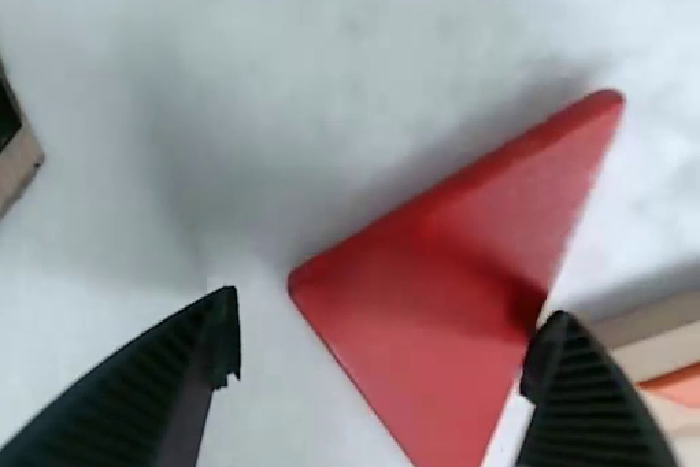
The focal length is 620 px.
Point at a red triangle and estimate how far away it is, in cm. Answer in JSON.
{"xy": [447, 281], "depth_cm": 12.3}
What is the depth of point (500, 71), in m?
0.108
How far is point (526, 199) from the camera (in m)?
0.115
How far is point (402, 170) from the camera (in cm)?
11.5
